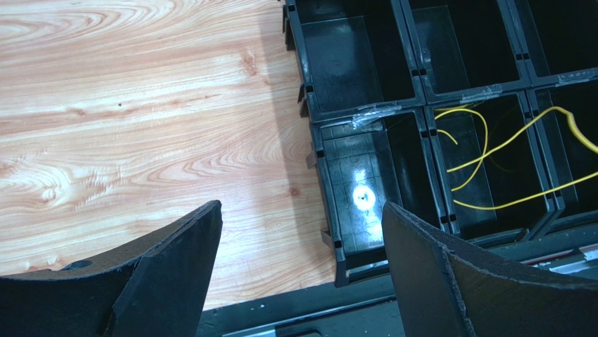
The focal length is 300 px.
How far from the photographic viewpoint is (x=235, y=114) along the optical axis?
0.375m

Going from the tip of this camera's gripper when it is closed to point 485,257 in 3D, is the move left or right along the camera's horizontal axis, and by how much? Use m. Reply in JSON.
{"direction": "right", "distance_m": 0.050}

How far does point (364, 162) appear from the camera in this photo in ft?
1.253

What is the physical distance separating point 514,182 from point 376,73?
21.1 cm

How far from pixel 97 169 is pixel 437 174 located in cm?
38.2

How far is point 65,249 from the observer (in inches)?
13.46

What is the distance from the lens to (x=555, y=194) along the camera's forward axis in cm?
31.7

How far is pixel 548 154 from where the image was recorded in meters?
0.321

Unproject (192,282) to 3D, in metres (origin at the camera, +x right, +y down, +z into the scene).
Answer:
(-0.040, 0.040, 0.108)

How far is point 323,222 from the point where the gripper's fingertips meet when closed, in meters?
0.229

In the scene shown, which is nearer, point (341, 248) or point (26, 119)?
point (341, 248)

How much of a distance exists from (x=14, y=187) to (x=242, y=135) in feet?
0.868

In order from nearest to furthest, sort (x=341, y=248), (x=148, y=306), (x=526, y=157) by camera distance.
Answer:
(x=148, y=306), (x=341, y=248), (x=526, y=157)

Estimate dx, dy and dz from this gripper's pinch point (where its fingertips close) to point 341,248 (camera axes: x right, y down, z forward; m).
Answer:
(0.038, 0.056, 0.144)

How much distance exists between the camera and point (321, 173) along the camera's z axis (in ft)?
0.976

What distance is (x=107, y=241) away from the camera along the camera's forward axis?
34.7cm

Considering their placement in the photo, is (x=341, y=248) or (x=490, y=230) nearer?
(x=341, y=248)

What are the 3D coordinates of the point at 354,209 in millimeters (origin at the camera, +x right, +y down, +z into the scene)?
(63, 47, 375)

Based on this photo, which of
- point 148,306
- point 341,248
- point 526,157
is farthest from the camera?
point 526,157

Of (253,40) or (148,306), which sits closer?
(148,306)

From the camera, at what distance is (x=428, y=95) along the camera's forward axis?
30.9cm

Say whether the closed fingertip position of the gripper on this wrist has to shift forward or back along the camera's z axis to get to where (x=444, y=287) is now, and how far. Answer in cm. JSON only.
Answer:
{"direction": "back", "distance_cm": 6.5}

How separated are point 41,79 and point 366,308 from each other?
477 millimetres

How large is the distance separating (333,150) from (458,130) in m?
0.170

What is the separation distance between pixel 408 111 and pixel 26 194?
0.435m

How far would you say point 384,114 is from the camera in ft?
1.002

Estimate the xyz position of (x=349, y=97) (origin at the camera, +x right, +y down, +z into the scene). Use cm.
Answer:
(5.9, -9.4, 38.4)
